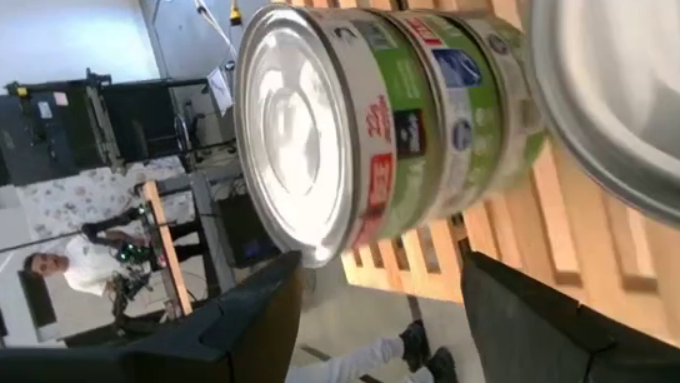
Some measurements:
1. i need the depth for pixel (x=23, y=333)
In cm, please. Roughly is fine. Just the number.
317
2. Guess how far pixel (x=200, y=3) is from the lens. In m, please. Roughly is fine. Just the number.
3.21
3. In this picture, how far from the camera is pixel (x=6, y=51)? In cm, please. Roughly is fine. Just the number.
343
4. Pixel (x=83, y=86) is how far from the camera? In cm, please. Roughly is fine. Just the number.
253
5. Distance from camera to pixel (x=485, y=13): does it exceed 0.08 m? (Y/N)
Y
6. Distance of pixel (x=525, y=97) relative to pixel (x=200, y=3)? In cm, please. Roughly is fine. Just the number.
360
